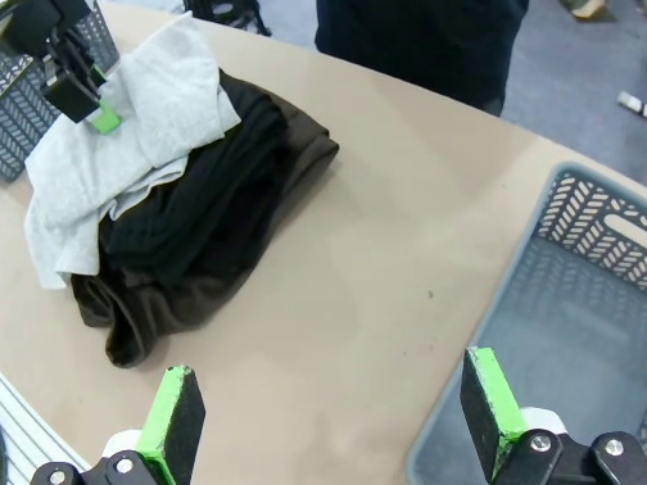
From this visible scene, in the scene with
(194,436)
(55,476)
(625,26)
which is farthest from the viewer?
(625,26)

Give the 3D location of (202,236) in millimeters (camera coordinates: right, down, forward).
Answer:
(-108, -5, 408)

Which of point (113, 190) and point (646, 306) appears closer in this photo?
point (113, 190)

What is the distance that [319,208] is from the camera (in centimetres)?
51.9

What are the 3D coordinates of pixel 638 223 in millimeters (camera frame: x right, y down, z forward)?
(290, -18, 364)

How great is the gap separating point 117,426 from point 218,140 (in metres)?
0.312

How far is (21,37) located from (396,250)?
412 mm

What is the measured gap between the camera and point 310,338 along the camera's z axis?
458mm

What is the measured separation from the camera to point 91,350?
475mm

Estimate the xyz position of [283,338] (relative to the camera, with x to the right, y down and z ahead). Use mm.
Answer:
(-41, 95, 461)

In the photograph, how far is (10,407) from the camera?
1.957 ft

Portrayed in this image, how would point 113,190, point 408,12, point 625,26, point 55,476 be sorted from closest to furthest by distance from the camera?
point 55,476
point 113,190
point 408,12
point 625,26

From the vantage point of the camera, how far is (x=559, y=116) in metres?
1.625

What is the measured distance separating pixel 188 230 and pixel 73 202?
0.110 metres

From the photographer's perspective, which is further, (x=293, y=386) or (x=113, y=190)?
(x=293, y=386)

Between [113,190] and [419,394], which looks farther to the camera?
[419,394]

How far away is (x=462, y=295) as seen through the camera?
459mm

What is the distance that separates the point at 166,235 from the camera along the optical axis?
375mm

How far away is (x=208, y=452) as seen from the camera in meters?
0.419

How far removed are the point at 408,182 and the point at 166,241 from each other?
0.909ft

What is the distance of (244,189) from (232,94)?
0.095m

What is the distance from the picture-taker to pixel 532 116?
5.363 ft

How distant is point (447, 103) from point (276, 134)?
0.249 meters
